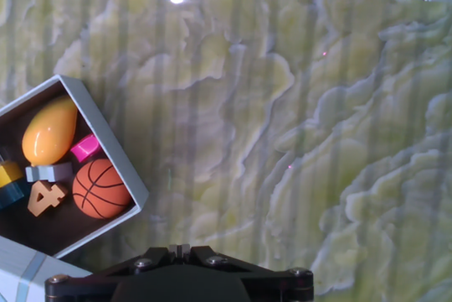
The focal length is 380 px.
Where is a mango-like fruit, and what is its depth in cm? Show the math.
Position in the image: (48, 134)
Endpoints: (36, 114), (68, 150)
Apparent size = sqrt((68 - 36)^2 + (150 - 114)^2) = 48 px
True size: about 4.8 cm
Distance from the camera = focal length * true size / apparent size = 380 * 4.8 / 48 = 38.0 cm
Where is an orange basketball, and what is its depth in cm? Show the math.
Position in the image: (101, 195)
Endpoints: (83, 166), (113, 216)
Apparent size = sqrt((113 - 83)^2 + (216 - 166)^2) = 58 px
True size: about 5.8 cm
Distance from the camera = focal length * true size / apparent size = 380 * 5.8 / 58 = 38.0 cm
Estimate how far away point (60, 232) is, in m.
0.43
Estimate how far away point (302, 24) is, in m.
0.40
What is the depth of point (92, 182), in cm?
36.3
